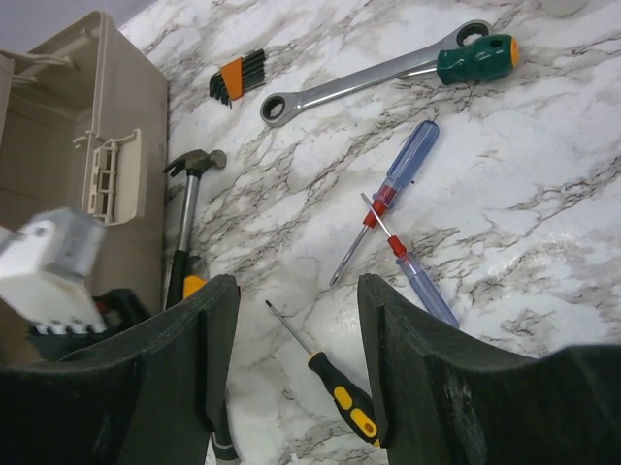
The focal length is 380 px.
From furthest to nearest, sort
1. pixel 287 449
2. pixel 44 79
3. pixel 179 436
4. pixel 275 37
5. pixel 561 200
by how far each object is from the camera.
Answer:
1. pixel 44 79
2. pixel 275 37
3. pixel 287 449
4. pixel 561 200
5. pixel 179 436

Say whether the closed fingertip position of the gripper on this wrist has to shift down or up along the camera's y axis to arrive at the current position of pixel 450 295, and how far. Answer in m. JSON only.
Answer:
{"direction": "down", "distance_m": 0.029}

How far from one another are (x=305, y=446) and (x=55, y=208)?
1.477 feet

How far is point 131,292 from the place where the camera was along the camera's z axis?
24.6cm

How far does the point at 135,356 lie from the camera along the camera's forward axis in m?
0.072

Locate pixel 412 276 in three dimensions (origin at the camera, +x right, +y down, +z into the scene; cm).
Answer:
(7.8, 3.3, 29.7)

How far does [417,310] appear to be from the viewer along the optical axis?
0.338 ft

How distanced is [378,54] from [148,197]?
0.285 meters

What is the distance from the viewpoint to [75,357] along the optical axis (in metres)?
0.074

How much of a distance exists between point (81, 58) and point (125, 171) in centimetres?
22.4

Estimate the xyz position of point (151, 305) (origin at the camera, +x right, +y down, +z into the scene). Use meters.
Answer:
(-0.172, 0.076, 0.404)

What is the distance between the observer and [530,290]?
275 mm

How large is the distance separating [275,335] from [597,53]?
35.3 centimetres

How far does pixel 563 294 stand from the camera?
0.872 feet

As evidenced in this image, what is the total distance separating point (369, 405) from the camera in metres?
0.286

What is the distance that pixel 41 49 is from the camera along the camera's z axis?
0.460 metres

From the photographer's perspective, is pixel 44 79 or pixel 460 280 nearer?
pixel 460 280

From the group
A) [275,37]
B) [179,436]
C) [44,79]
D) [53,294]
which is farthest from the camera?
[44,79]

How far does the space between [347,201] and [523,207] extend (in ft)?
0.475

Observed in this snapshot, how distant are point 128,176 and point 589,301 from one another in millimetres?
389

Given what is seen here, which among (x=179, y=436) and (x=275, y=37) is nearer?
(x=179, y=436)

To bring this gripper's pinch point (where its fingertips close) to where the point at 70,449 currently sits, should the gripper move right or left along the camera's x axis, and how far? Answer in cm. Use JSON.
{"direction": "left", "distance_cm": 2.8}

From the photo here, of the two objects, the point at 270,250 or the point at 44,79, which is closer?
the point at 270,250

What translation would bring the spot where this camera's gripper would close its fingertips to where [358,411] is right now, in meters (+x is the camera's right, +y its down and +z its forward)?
(0.040, 0.113, 0.135)

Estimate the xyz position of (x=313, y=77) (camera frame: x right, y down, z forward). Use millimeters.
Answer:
(1, -167, 405)

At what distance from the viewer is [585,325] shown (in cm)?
25.6

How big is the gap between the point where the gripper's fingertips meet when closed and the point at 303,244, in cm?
21.6
